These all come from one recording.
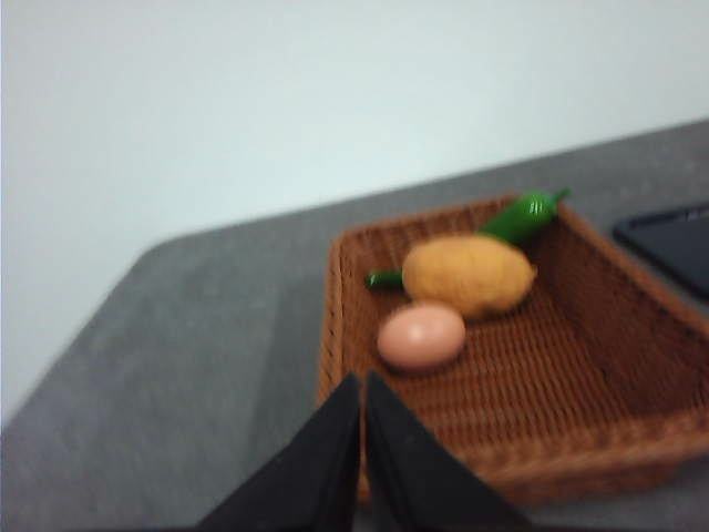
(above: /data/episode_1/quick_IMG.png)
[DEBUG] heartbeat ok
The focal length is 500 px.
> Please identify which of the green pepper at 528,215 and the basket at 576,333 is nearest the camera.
the basket
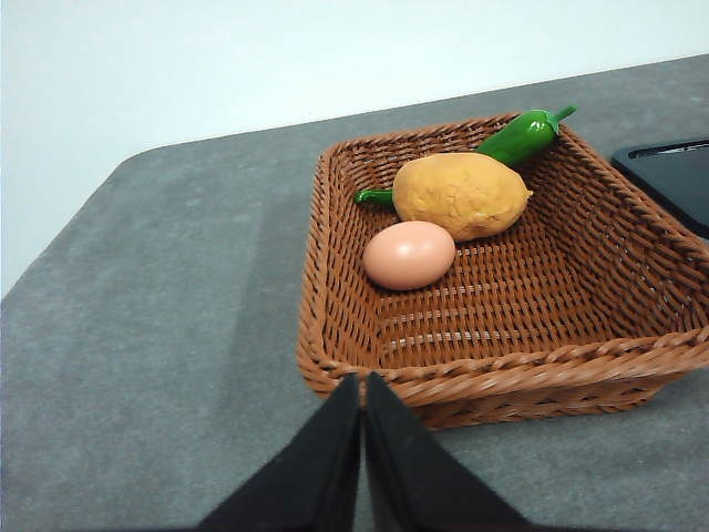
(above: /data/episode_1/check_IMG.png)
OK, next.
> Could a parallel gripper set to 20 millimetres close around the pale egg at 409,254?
no
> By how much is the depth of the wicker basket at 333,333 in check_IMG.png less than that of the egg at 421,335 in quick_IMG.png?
76 millimetres
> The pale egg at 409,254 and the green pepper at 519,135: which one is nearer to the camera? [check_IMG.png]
the pale egg
